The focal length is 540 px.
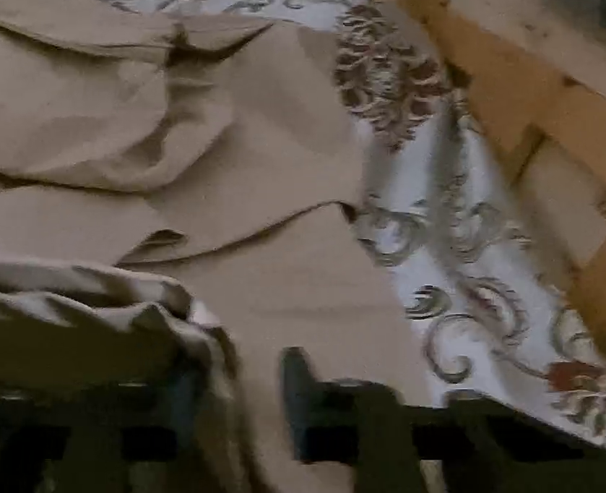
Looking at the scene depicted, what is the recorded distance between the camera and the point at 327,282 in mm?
271

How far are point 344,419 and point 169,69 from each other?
0.370m

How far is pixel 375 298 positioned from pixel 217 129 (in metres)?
0.177

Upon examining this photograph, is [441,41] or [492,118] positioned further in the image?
[441,41]

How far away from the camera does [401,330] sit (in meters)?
0.246

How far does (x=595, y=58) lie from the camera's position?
1.352 ft

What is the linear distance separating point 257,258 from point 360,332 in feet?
0.259

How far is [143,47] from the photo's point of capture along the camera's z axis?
365mm

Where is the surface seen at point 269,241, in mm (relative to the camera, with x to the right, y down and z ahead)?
(-19, -3, 303)

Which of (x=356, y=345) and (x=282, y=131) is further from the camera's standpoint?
(x=282, y=131)

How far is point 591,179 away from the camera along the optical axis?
40.0 cm

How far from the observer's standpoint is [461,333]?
249 millimetres

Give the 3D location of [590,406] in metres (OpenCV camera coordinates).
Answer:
(0.132, 0.072, 0.212)

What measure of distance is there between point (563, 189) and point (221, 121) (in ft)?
0.956

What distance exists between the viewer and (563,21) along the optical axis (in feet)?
1.501

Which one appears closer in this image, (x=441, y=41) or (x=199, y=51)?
(x=199, y=51)

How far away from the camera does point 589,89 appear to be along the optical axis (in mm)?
394

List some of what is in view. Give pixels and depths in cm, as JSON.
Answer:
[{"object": "garment", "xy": [35, 108], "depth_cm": 30.4}]
